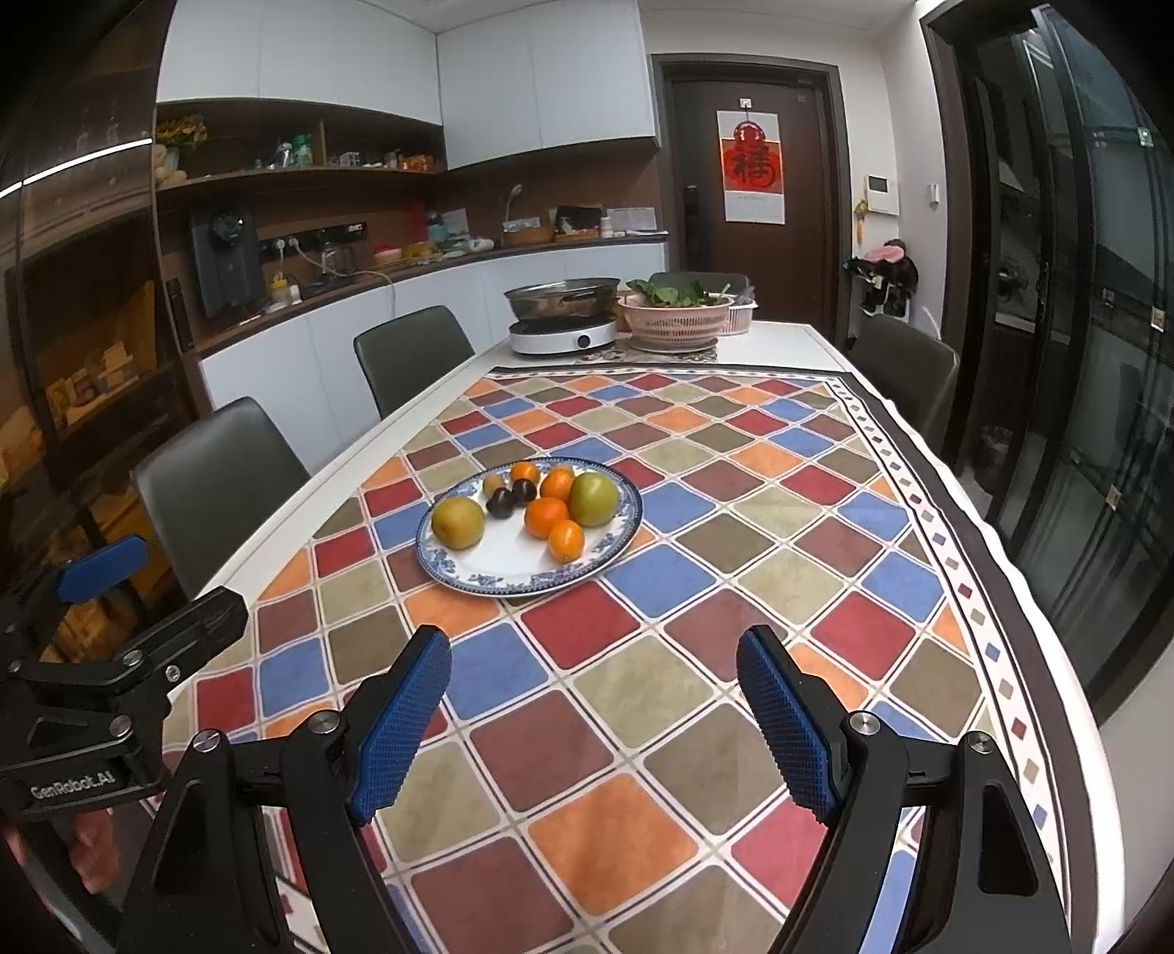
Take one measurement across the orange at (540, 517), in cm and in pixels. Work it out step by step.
Physical size ≈ 4.0 cm
Opposite edges: (527, 530), (560, 499)
Apparent size = √((560 − 527)² + (530 − 499)²) = 45 px
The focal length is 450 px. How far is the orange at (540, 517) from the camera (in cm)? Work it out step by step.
Depth = focal length × physical size ÷ apparent size = 450 × 4.0 ÷ 45 = 40.0 cm
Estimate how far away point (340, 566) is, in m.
0.410
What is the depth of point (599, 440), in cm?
58.4
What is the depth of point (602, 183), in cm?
187.2
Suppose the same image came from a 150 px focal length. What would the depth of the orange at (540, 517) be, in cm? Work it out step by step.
Depth = focal length × physical size ÷ apparent size = 150 × 4.0 ÷ 45 = 13.3 cm
